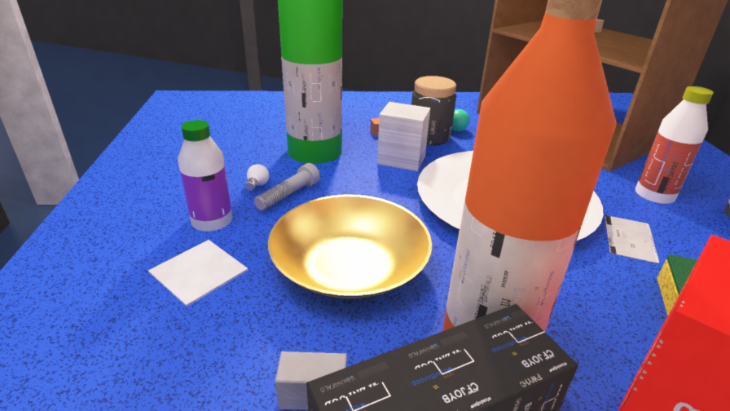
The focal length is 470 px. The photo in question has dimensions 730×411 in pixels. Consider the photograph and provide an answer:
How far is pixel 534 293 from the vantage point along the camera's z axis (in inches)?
14.02

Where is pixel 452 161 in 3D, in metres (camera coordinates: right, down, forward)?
(0.134, -0.067, 0.724)

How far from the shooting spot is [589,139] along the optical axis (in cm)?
28.9

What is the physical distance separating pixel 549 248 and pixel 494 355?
0.274 ft

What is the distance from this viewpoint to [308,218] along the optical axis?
572 mm

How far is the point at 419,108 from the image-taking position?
720 mm

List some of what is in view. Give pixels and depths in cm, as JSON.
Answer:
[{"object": "ball", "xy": [460, 121], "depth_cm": 82.8}, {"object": "bottle", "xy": [675, 148], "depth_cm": 62.7}, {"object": "tile", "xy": [197, 271], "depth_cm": 51.7}, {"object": "bowl", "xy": [349, 245], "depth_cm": 56.1}]

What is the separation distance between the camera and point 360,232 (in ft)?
1.903

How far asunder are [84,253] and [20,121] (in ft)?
4.940

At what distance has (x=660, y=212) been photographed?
25.60 inches

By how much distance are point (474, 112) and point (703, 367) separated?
2.399 feet

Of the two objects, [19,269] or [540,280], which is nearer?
[540,280]

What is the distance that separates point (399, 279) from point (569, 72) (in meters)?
0.280

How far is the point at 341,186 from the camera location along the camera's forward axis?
0.683m

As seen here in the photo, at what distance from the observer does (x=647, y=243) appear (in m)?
0.588

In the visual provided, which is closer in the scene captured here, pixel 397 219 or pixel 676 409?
pixel 676 409

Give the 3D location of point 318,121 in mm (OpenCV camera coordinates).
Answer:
(-69, -125, 699)

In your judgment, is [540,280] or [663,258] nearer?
[540,280]
